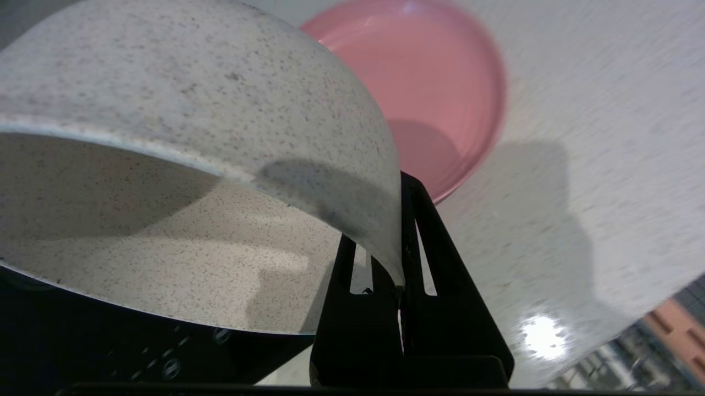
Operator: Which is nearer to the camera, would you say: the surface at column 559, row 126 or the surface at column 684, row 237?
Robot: the surface at column 684, row 237
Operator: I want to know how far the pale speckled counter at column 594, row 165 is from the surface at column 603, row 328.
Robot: 0.100 m
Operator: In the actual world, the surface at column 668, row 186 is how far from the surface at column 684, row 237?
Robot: 0.032 m
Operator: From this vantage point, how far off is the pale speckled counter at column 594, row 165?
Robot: 0.228 m
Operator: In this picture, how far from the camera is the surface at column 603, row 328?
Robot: 0.203 m
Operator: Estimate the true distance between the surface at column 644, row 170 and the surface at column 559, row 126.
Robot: 0.056 m
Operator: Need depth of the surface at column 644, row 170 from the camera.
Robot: 0.219 m
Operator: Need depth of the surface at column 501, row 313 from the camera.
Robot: 0.218 m
